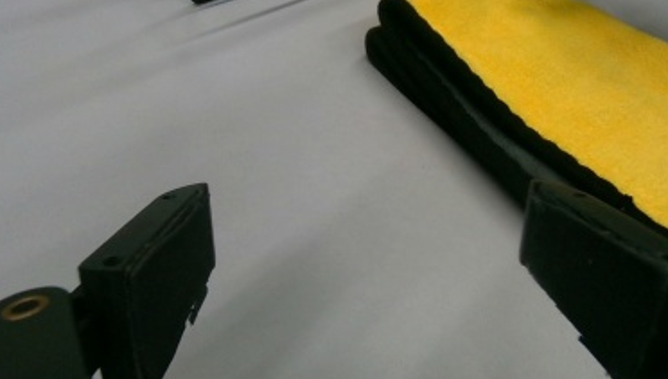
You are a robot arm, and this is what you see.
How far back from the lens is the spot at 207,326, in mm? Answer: The range from the camera to the spot at 207,326 is 129 millimeters.
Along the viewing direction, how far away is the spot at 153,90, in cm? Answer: From where the picture was taken, the spot at 153,90 is about 17.8 centimeters away.
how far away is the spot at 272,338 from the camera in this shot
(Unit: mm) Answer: The spot at 272,338 sits 130 millimeters from the camera.
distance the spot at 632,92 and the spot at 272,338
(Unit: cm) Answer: The distance of the spot at 632,92 from the spot at 272,338 is about 22.1 centimeters.
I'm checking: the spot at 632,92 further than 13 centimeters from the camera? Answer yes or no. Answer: yes
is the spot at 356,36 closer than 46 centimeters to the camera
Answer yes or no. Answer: yes
